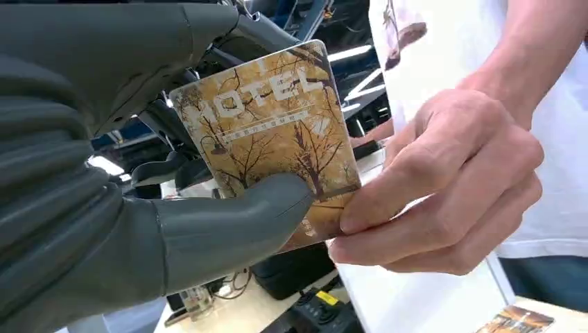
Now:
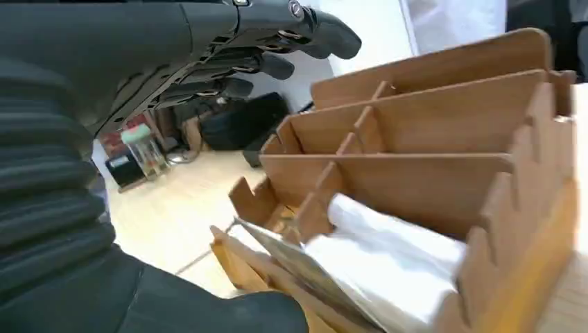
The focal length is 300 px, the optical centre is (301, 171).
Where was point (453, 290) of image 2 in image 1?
out of view
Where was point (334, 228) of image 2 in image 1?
out of view
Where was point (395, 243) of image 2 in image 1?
out of view
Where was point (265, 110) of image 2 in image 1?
[313, 252]
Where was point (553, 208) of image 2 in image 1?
out of view
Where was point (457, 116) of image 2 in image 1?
out of view
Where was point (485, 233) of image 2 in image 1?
out of view
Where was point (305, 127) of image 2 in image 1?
out of view
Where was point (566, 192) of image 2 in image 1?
out of view
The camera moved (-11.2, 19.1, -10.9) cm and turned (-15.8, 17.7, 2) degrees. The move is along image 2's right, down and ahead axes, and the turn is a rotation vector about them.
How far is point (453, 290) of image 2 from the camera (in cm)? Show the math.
Match in image 1: out of view, so can't triangulate
Estimated depth ≈ 10.4 cm
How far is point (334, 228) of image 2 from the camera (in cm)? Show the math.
Match in image 1: out of view, so can't triangulate
Estimated depth ≈ 20.5 cm
